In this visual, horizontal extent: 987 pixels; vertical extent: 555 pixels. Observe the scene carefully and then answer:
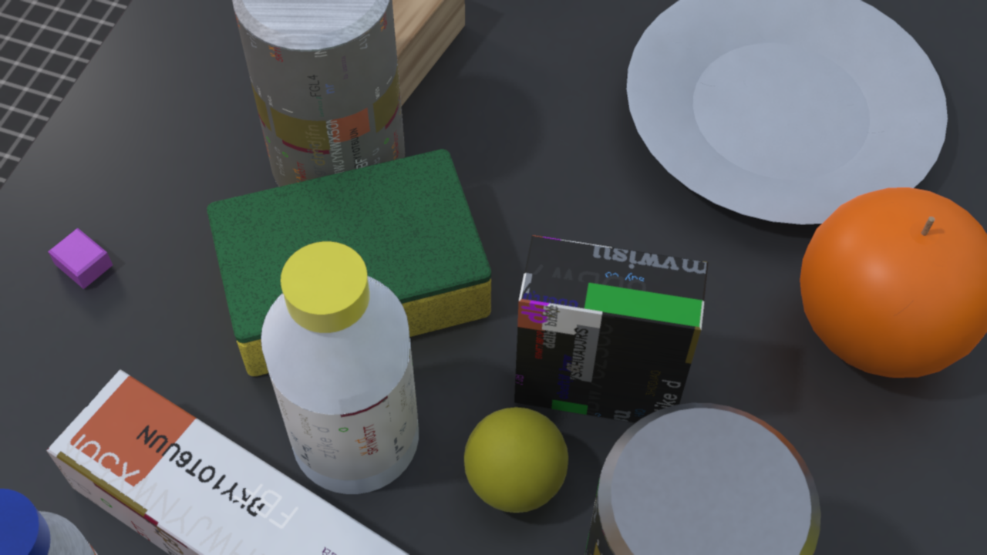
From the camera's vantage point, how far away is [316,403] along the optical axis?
0.466m

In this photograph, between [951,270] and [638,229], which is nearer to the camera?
[951,270]

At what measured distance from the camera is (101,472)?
49.9 cm

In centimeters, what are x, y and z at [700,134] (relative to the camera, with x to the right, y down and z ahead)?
(10.3, -7.1, 63.5)

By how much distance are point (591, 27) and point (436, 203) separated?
0.166 meters

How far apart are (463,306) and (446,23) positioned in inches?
6.66

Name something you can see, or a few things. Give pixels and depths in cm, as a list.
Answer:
- box (606, 328): 49.1 cm
- can (323, 83): 53.0 cm

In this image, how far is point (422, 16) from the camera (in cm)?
63.2

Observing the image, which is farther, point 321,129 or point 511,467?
point 321,129

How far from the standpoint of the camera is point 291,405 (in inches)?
18.85

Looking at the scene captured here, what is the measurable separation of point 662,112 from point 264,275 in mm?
217

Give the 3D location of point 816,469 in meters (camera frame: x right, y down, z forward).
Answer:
(0.138, 0.082, 0.544)

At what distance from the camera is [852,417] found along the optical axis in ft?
1.829

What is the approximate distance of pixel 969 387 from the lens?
22.28 inches

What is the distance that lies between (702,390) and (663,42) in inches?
7.66

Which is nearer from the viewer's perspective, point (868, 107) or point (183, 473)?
point (183, 473)

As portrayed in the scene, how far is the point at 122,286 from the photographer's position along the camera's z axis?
1.939 ft

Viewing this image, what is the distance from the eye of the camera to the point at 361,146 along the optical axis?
0.573m
